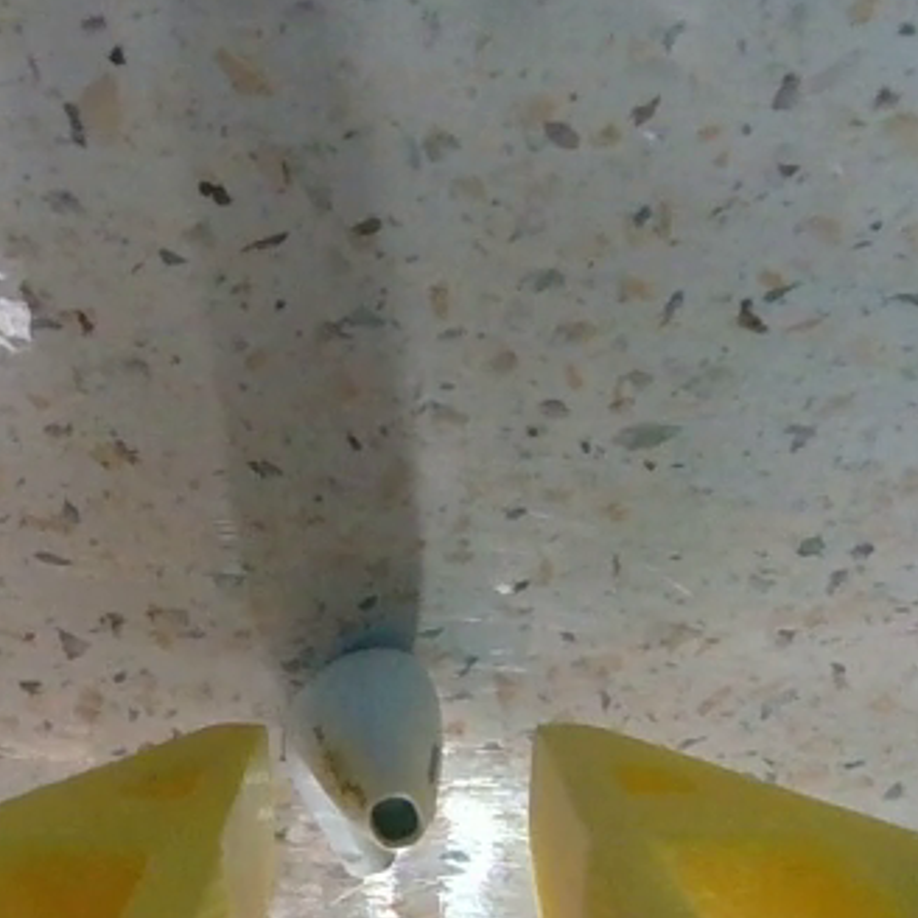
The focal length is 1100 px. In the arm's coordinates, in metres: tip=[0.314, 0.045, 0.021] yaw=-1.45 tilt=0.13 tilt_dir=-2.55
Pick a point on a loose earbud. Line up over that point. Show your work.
Loose earbud: pixel (373, 737)
Spot straight below the gripper: (401, 776)
Gap right in the picture ≈ -0.001 m
Gap up in the picture ≈ 0.005 m
Picture right, in the arm's axes = (cos(yaw), sin(yaw)) = (cos(-1.45), sin(-1.45)) = (0.121, -0.993)
Picture up, in the arm's axes = (-sin(yaw), cos(yaw)) = (0.993, 0.121)
Move = gap right · picture right + gap up · picture up = -0.001 · (0.121, -0.993) + 0.005 · (0.993, 0.121) = (0.005, 0.002) m
New position = tip + move = (0.314, 0.045) + (0.005, 0.002) = (0.319, 0.047) m
Length of the move = √(0.005² + 0.002²) = 0.005 m
Lined up before the move (within 0.02 m)? 0.005 < 0.02, so yes
